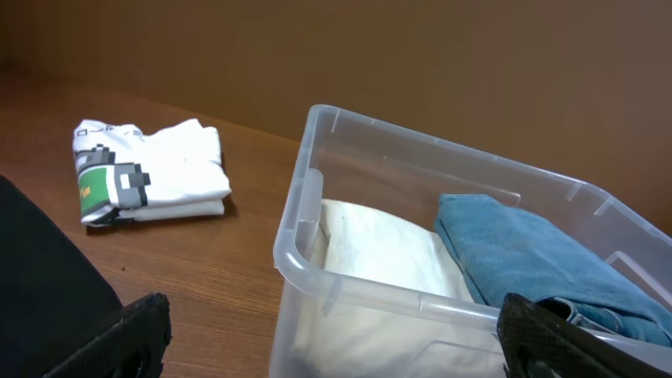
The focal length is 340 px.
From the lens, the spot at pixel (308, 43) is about 52.7 centimetres away.
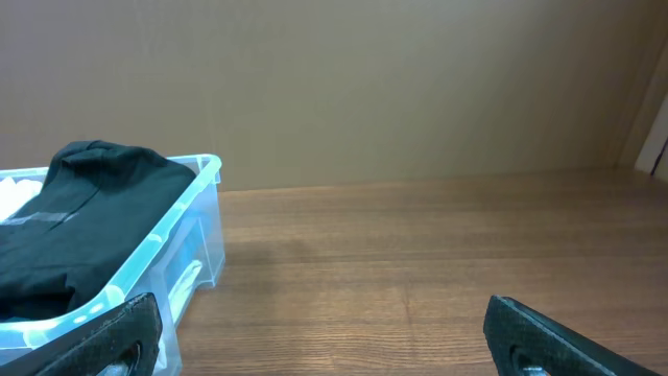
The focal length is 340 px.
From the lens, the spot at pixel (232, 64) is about 54.6 centimetres away.
